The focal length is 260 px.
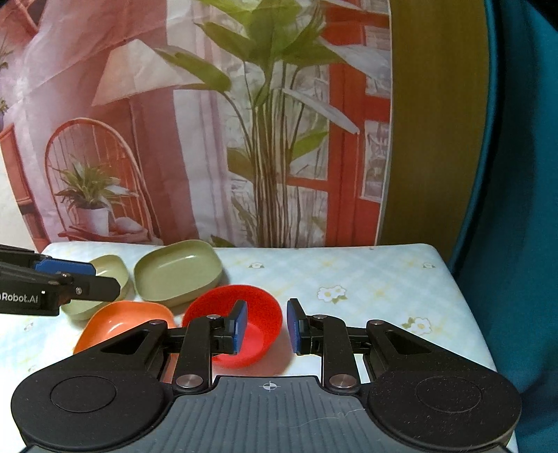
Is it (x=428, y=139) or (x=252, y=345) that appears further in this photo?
(x=428, y=139)

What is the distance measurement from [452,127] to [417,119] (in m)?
0.104

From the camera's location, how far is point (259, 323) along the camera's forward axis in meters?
0.317

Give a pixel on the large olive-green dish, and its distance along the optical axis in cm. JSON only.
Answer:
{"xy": [178, 272], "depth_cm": 42.8}

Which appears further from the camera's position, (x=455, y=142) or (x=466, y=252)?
(x=466, y=252)

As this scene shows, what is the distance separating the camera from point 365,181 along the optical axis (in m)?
0.440

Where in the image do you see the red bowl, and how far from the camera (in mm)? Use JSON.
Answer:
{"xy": [263, 316], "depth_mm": 311}

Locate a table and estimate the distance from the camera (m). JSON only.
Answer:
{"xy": [366, 278], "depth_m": 0.393}

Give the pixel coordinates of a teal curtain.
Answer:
(523, 208)

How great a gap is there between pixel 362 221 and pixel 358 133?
169mm

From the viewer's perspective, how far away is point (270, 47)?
0.339 meters

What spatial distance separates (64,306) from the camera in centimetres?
33.8

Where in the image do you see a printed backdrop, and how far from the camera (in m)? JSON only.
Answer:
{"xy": [209, 139], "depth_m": 0.453}

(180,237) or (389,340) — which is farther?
(180,237)

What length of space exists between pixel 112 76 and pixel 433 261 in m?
0.736

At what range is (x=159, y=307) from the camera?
1.069 feet

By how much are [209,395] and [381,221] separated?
48.8 cm

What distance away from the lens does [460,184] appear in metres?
0.451

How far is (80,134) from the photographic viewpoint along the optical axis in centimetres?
47.6

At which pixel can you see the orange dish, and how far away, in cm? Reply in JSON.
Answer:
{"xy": [122, 320], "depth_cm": 32.9}

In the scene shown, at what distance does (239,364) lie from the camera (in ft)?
0.856

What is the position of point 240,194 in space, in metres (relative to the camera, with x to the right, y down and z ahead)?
(-0.051, -0.095, 0.505)

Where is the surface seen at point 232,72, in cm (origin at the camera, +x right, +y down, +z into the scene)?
(-5.8, -29.3, 37.5)
